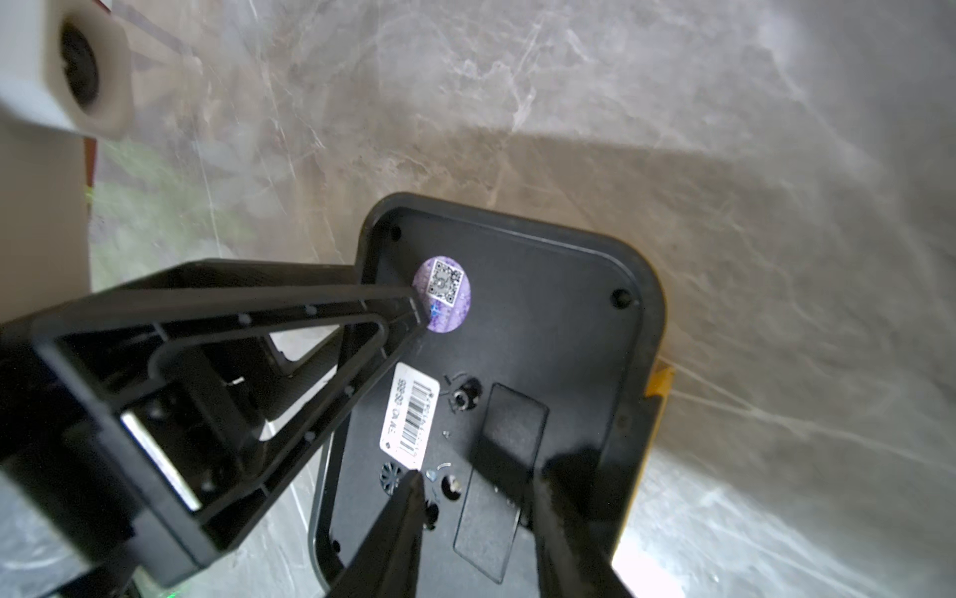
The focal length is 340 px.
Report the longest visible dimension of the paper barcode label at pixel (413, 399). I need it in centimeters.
3.2 cm.
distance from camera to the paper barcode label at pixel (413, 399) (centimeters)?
11.6 cm.
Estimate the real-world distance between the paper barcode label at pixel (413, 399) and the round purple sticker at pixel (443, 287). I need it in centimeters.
3.8 cm.
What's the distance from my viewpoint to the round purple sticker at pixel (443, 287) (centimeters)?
10.9 cm.
